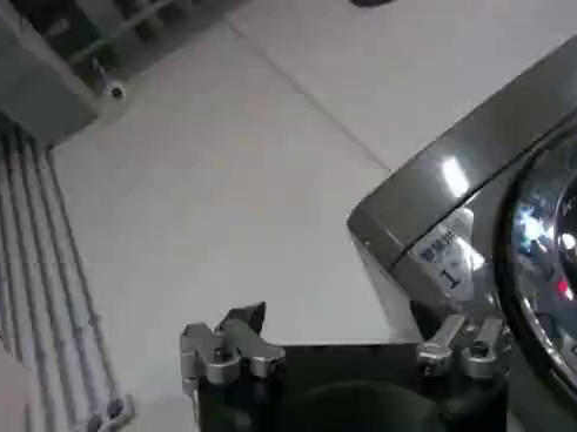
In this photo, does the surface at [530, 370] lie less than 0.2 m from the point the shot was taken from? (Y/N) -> N.
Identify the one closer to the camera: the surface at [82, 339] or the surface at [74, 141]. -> The nearer one is the surface at [82, 339].
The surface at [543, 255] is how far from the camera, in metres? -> It's roughly 0.51 m from the lens.
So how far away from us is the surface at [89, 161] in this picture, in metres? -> Approximately 2.23 m.
